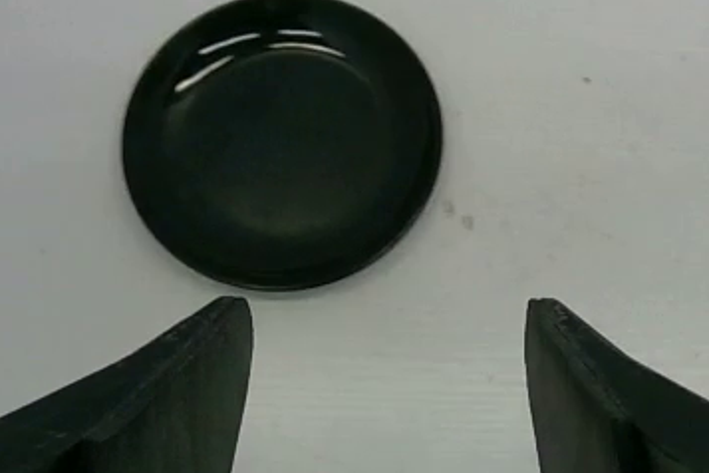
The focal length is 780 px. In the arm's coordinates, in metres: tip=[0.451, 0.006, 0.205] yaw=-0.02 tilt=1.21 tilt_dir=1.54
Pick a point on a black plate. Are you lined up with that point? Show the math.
Black plate: at (284, 138)
Where the gripper would land if lowered straight down: (388, 416)
Offset right in the image ≈ -0.051 m
Offset up in the image ≈ 0.129 m
Image right, in the arm's axes = (cos(yaw), sin(yaw)) = (cos(-0.02), sin(-0.02)) = (1.000, -0.020)
Image up, in the arm's axes = (-sin(yaw), cos(yaw)) = (0.020, 1.000)
Move = offset right × image right + offset up × image up = -0.051 × (1.000, -0.020) + 0.129 × (0.020, 1.000) = (-0.048, 0.130) m
Goal = tip + move = (0.451, 0.006) + (-0.048, 0.130) = (0.403, 0.136) m
Length of the move = √((-0.048)² + 0.130²) = 0.139 m
Lined up (within 0.02 m)? 0.139 ≥ 0.02, so no
